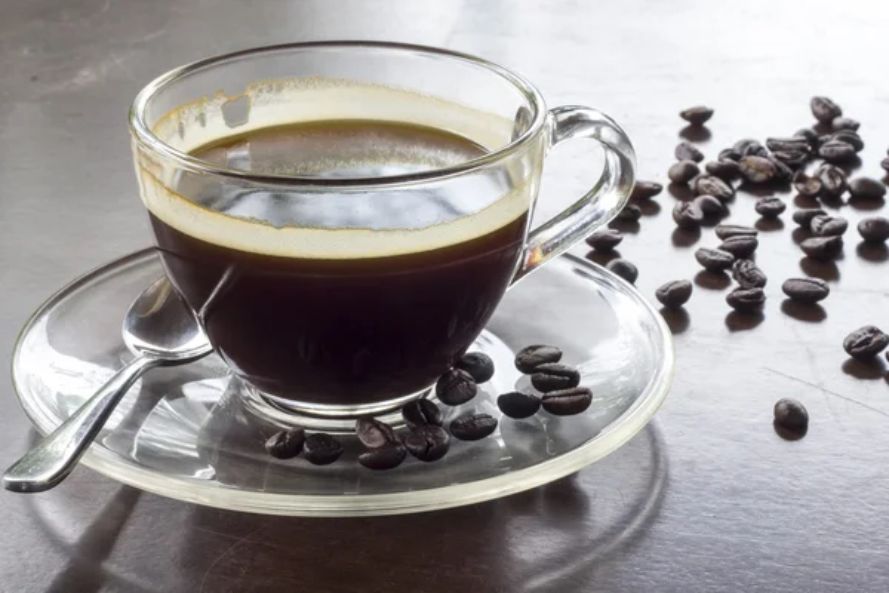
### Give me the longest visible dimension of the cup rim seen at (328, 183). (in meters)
0.085

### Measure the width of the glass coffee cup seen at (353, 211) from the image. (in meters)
0.076

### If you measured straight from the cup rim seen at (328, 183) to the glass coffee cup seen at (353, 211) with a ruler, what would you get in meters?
0.009

